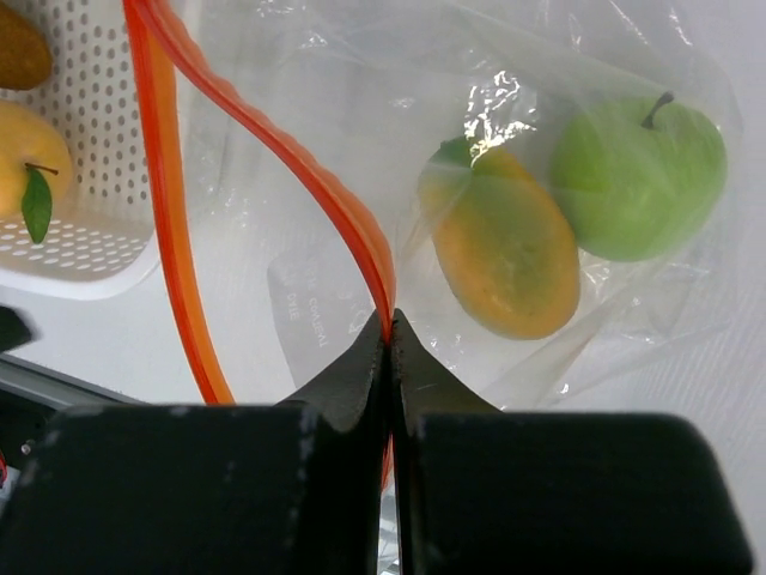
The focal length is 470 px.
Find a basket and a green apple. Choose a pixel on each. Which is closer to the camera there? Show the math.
Basket: pixel (84, 252), depth ≈ 32.8 cm
Green apple: pixel (640, 180), depth ≈ 25.9 cm
Compare the depths: 25.9 < 32.8
Closer to the camera: green apple
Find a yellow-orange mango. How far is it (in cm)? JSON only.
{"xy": [503, 246], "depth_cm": 26.5}
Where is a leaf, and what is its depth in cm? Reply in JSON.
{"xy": [37, 210], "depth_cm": 31.3}
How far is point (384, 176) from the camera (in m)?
0.32
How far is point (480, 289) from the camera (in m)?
0.27
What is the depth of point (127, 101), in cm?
33.9
